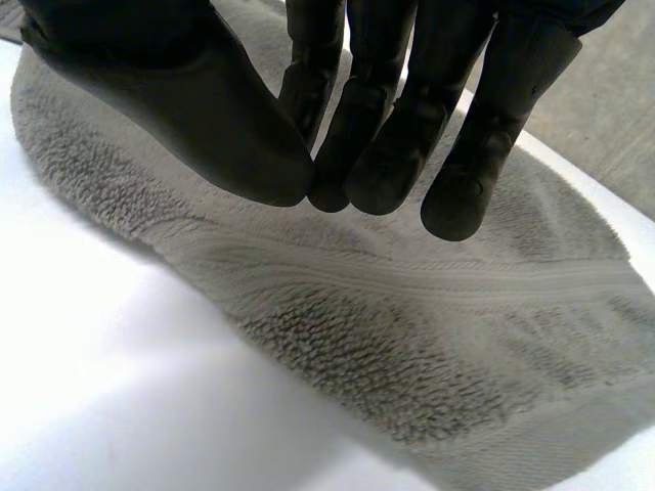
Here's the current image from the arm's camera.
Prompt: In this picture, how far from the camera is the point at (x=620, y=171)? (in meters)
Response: 0.547

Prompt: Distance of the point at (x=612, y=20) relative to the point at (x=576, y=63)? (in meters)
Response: 0.060

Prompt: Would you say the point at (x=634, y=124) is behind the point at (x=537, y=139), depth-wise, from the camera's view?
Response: no

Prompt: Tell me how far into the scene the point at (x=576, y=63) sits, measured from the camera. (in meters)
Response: 0.572

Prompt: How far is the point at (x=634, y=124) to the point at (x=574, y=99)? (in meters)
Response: 0.085

